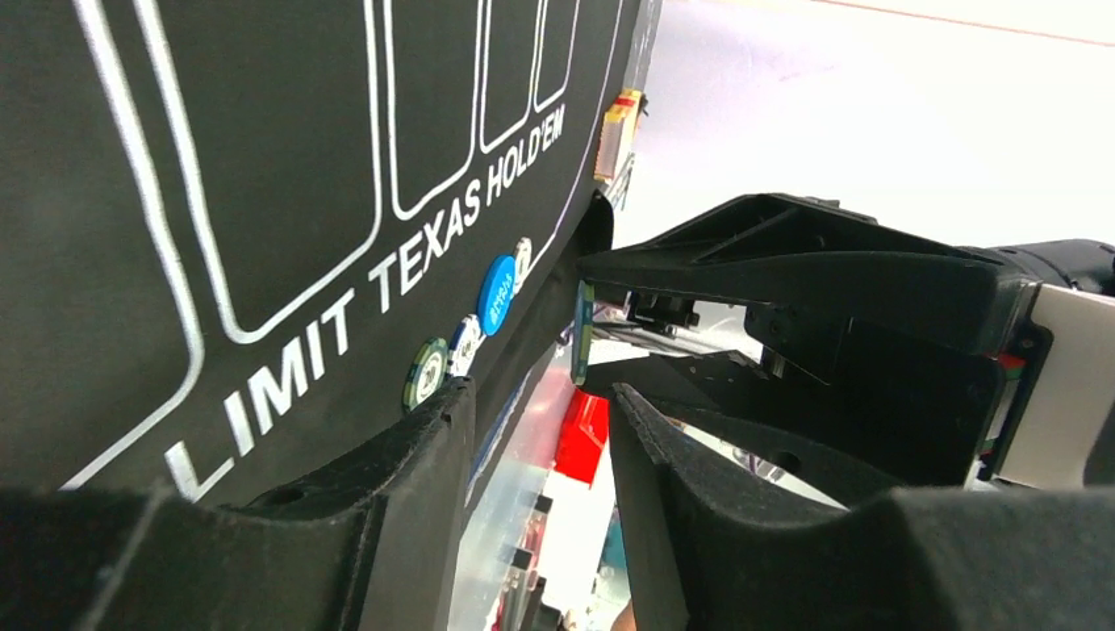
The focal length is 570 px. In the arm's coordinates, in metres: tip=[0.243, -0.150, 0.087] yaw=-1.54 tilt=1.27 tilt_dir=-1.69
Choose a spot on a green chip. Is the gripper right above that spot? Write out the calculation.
Green chip: pixel (431, 360)
Spot straight below the gripper: (294, 316)
Error right in the picture ≈ 0.045 m
Error up in the picture ≈ -0.106 m
Picture right, in the arm's axes = (cos(yaw), sin(yaw)) = (cos(-1.54), sin(-1.54)) = (0.031, -1.000)
Picture up, in the arm's axes = (-sin(yaw), cos(yaw)) = (1.000, 0.031)
Move = error right × picture right + error up × picture up = 0.045 × (0.031, -1.000) + (-0.106) × (1.000, 0.031) = (-0.105, -0.048) m
New position = tip + move = (0.243, -0.150) + (-0.105, -0.048) = (0.138, -0.198) m
Distance to move = √((-0.105)² + (-0.048)²) = 0.115 m
Lined up (within 0.02 m)? 0.115 ≥ 0.02, so no
